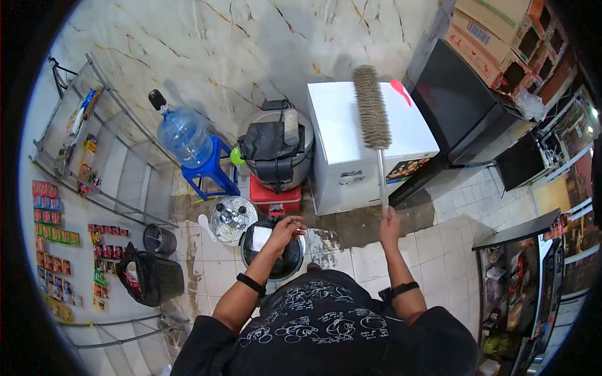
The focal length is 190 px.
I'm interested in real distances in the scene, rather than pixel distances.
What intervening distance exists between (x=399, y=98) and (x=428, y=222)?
1.178 meters

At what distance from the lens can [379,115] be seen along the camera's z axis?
569 millimetres

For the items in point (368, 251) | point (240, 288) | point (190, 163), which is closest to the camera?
point (240, 288)

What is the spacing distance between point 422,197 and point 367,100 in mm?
1362

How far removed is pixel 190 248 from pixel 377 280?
4.784 ft

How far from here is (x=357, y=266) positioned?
4.152ft

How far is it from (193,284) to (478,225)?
286.4 cm

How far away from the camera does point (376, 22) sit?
66.8 cm

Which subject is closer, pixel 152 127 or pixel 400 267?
pixel 400 267

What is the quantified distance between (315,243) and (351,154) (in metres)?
0.898

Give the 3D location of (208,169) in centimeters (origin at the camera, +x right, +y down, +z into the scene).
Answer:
(-71.4, -9.1, 116.7)

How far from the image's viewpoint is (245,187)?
1644 millimetres

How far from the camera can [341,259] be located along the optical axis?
1.349m

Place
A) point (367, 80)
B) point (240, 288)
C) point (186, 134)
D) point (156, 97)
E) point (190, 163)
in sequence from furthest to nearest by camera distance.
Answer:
point (190, 163)
point (186, 134)
point (156, 97)
point (367, 80)
point (240, 288)

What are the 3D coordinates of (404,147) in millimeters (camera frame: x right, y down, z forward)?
(400, -156, 773)

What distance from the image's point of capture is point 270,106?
37.15 inches

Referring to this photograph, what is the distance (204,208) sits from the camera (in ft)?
4.689

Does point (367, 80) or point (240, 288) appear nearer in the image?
point (240, 288)

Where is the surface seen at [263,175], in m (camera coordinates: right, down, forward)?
(-0.219, -0.033, 0.819)

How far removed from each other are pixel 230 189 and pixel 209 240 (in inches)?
18.01

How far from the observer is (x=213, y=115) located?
3.577 feet

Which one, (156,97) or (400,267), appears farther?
(156,97)

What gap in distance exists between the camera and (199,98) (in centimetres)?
93.9
